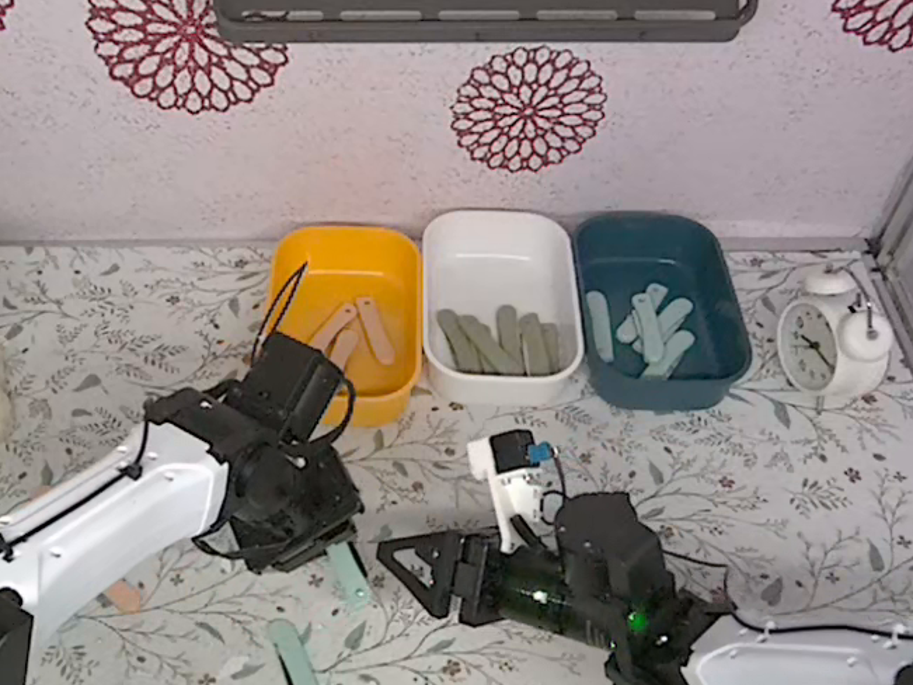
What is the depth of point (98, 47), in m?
1.074
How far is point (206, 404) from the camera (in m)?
0.675
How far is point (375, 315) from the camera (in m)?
1.164
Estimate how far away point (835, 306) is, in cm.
103.2
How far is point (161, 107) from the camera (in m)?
1.129
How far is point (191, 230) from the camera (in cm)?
126.9
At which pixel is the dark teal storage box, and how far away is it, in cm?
(620, 256), 119.0 cm
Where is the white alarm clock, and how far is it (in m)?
(833, 344), 1.017 m
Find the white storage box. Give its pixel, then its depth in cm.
(492, 299), 117.1 cm
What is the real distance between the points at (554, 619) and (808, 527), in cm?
37.8
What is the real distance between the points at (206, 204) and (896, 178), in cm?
80.4
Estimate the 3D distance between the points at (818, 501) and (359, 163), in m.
0.602
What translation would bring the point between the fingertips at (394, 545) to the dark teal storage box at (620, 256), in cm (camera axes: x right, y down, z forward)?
27.2, -26.6, 33.4
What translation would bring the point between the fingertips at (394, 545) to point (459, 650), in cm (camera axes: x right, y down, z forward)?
6.0, 10.7, 7.1
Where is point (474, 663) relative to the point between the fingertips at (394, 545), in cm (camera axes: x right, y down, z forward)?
7.3, 11.6, 6.2
